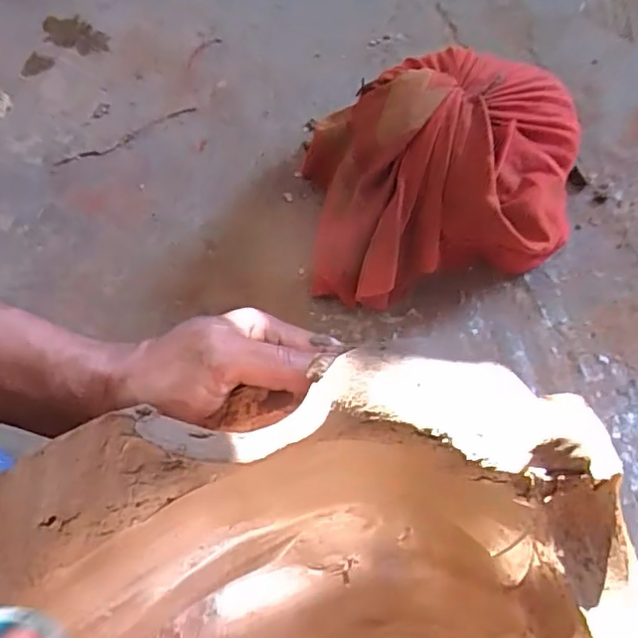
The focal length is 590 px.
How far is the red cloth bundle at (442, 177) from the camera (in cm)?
44.1
